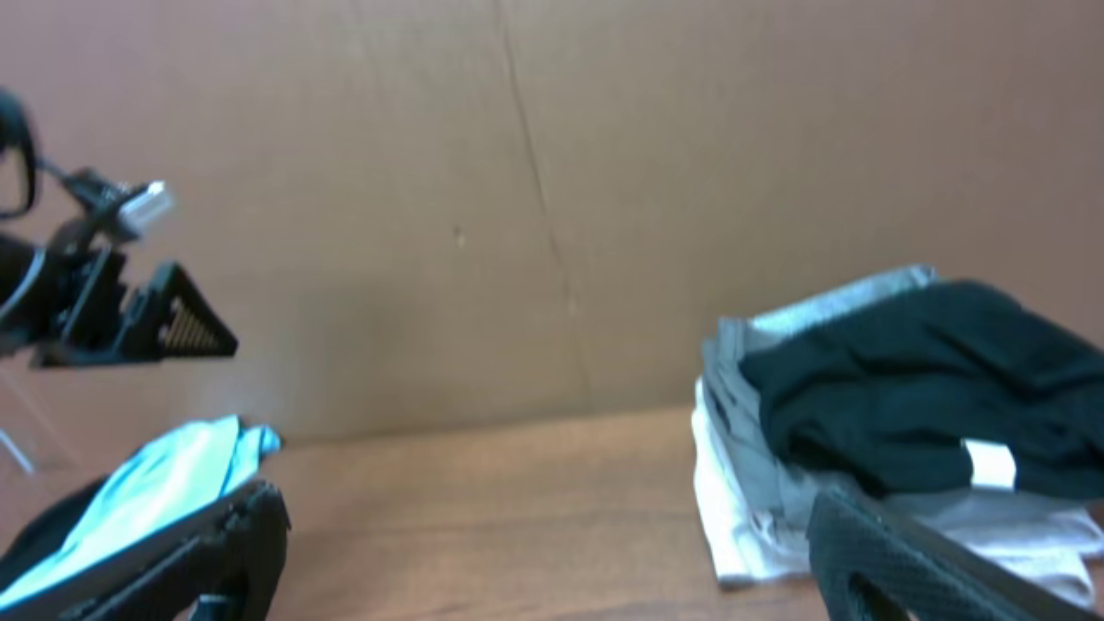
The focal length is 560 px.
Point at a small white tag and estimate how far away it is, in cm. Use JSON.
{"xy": [991, 456], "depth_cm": 38.7}
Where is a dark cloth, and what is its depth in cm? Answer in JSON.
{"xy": [944, 368], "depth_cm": 45.8}
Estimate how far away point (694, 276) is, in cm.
61.7
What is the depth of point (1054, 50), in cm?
48.2
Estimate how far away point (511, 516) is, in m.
0.56
